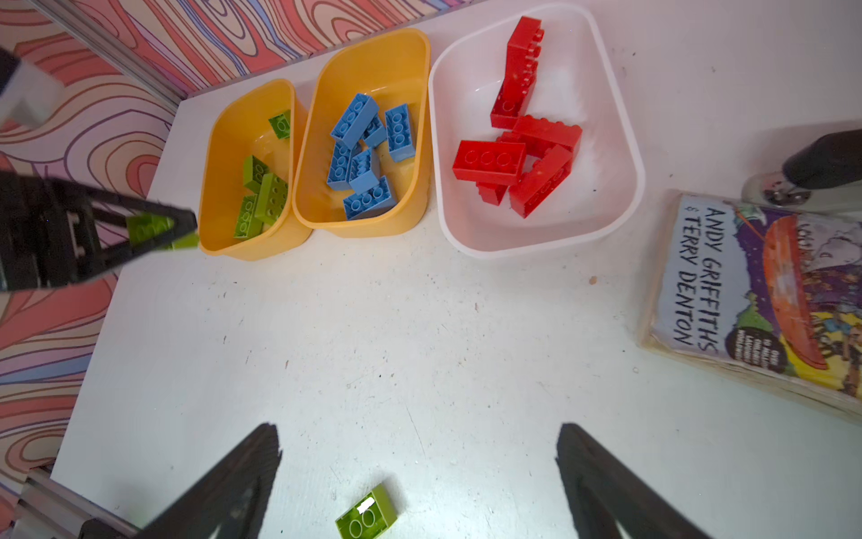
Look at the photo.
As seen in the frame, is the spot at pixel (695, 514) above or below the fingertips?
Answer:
below
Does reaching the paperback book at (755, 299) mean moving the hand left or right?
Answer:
right
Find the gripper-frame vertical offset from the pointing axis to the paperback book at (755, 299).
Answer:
2.8 cm down
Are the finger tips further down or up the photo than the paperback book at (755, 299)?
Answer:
down
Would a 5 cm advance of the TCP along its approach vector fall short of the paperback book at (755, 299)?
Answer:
yes
